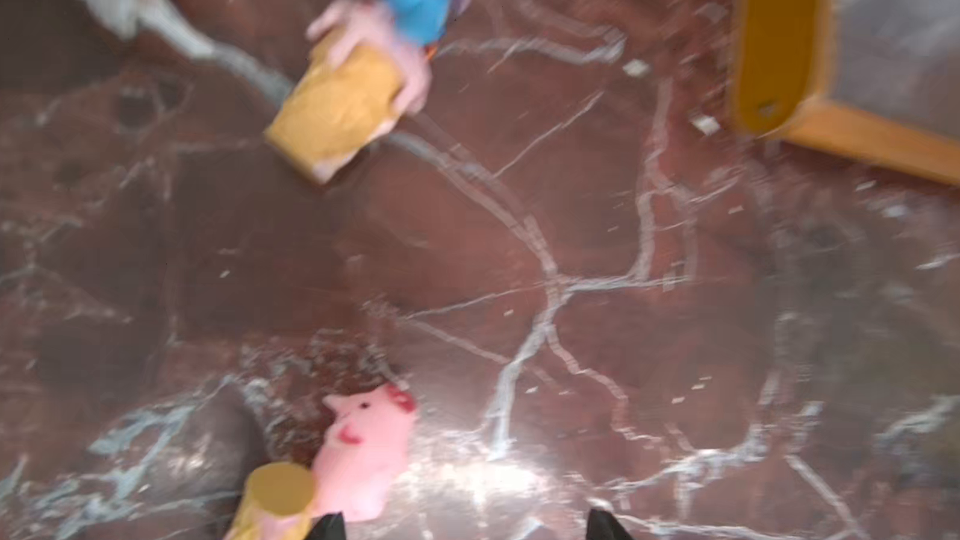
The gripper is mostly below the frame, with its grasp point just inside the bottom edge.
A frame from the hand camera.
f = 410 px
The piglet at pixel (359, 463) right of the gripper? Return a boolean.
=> False
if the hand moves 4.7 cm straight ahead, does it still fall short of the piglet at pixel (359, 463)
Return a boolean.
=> False
